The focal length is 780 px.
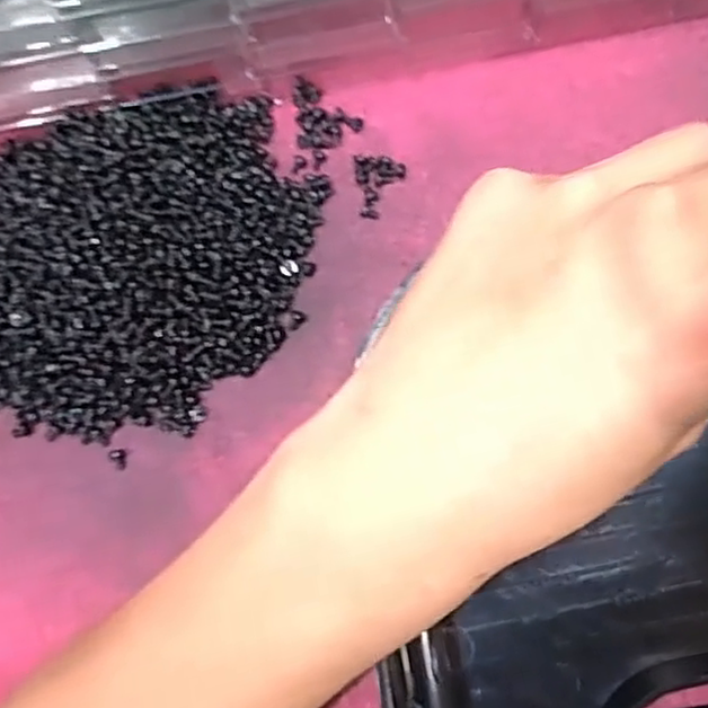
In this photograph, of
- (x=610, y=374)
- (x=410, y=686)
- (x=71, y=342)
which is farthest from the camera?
(x=71, y=342)

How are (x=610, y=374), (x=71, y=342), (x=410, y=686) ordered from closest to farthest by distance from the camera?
(x=610, y=374) < (x=410, y=686) < (x=71, y=342)

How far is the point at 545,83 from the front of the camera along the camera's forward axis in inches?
10.69

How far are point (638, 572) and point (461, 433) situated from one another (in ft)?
0.365

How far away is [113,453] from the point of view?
0.262 metres

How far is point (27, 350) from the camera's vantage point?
26.5 cm

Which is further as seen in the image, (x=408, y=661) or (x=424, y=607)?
(x=408, y=661)

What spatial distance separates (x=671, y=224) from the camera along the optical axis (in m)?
0.142

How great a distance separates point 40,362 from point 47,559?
2.46 inches

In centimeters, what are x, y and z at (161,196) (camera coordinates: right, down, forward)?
(-6.1, -5.1, 26.0)

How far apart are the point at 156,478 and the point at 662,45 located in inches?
9.14

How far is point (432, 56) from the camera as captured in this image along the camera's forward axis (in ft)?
0.910

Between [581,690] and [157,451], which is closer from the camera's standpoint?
[581,690]

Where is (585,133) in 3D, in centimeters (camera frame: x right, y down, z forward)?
(8.2, -7.8, 26.4)

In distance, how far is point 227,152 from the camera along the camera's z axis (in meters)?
0.271

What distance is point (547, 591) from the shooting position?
23.4 cm

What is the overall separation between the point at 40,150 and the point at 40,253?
4.1 cm

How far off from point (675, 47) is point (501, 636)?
21.2 cm

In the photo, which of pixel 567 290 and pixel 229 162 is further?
pixel 229 162

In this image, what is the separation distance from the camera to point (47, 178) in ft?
0.858

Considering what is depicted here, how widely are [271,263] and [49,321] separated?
0.071 meters

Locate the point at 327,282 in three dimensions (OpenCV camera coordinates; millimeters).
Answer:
(-8, -25, 267)

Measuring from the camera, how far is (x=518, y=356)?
154 millimetres
